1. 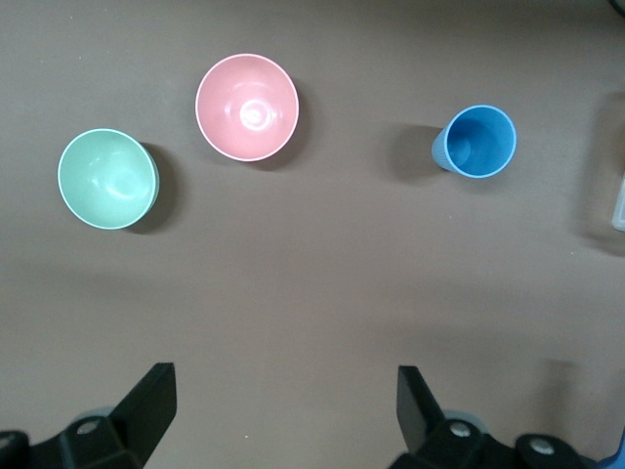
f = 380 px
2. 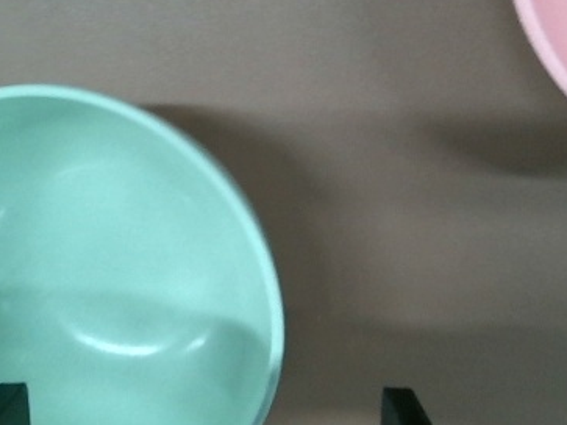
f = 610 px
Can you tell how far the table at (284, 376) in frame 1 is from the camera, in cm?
It's 58.1 centimeters away.
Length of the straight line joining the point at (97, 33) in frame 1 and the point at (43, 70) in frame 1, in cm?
Looks like 9.5 centimeters.
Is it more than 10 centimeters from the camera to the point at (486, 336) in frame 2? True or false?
True.
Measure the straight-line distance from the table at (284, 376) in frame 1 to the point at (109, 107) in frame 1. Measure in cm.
Straight line: 47.3 centimeters.
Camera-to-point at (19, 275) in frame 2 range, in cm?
I'd estimate 20.4 centimeters.
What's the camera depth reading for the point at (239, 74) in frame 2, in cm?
Its depth is about 19.6 centimeters.
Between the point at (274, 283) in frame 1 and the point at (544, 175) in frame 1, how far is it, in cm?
Estimated: 41.4 centimeters.
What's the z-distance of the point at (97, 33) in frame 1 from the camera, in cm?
52.6 centimeters or so.
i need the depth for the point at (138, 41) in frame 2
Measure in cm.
Looks like 19.7 centimeters.
